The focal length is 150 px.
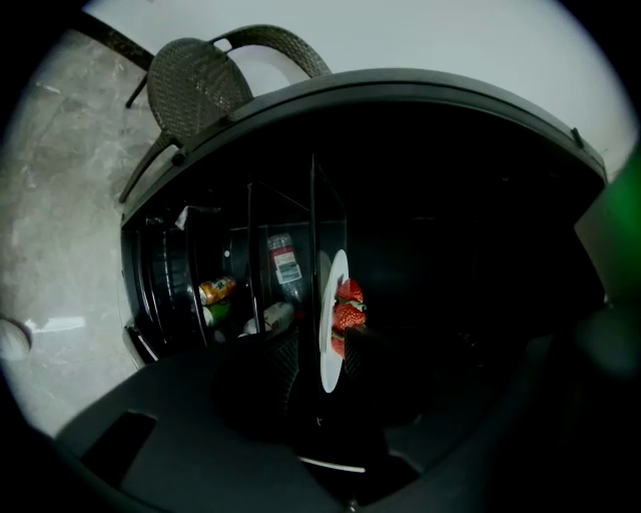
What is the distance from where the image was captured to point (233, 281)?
1.446 ft

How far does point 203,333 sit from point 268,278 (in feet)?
0.694

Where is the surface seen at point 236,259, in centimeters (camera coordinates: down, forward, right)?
(1.1, 45.1, -27.4)

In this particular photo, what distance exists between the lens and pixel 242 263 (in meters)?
0.442

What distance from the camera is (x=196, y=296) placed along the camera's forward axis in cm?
19.8

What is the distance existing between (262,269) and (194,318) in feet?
0.940

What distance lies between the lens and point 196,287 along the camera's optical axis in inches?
7.90

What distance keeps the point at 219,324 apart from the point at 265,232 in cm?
29.4

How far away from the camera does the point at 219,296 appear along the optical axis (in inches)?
14.85

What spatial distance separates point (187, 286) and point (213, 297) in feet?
0.390

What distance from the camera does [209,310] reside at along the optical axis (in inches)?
13.73

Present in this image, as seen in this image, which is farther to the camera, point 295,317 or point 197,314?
point 295,317

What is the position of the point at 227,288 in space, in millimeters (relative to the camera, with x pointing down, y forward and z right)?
(98, 408, -282)

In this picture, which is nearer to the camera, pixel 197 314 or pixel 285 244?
pixel 197 314

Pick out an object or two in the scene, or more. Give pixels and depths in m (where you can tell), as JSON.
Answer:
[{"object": "strawberries", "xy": [349, 313]}, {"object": "plate", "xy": [330, 363]}, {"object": "bottle", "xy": [285, 262], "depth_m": 0.375}]

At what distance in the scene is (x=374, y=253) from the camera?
0.321 m

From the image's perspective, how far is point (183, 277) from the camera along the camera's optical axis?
37.7 centimetres
